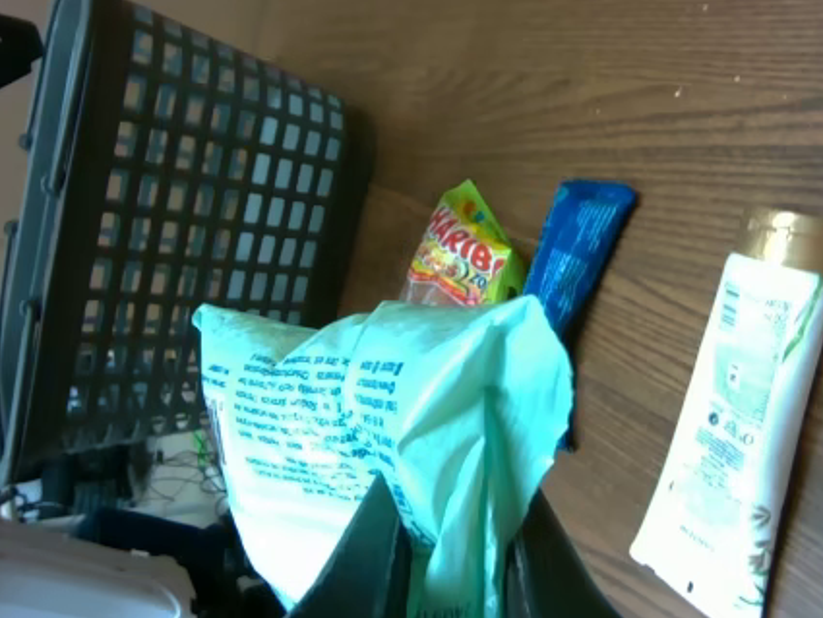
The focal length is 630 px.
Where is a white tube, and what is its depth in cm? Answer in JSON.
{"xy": [703, 541], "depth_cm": 32.2}
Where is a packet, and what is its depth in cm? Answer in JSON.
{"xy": [467, 268], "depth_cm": 46.8}
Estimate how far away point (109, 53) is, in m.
0.461
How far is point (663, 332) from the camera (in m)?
0.377
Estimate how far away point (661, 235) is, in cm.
38.6
